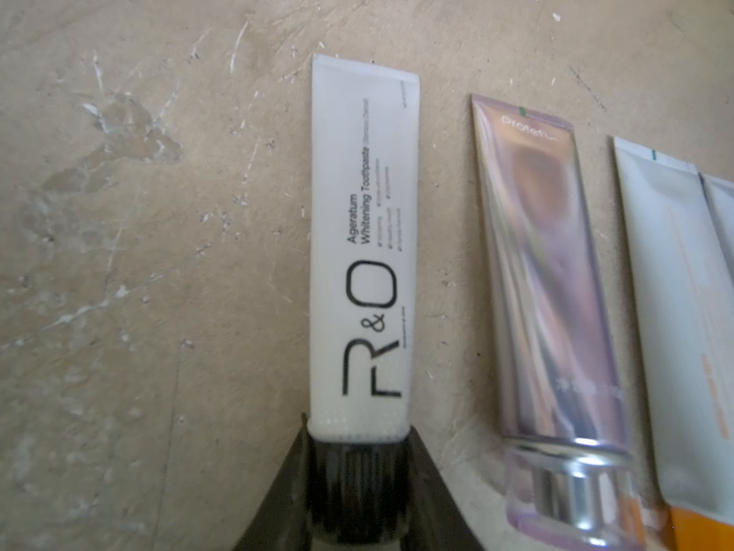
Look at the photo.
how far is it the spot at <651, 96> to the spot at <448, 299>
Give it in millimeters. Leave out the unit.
181
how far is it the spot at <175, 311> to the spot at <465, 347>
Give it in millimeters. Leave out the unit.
103
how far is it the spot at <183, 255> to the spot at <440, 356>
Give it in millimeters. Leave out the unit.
98
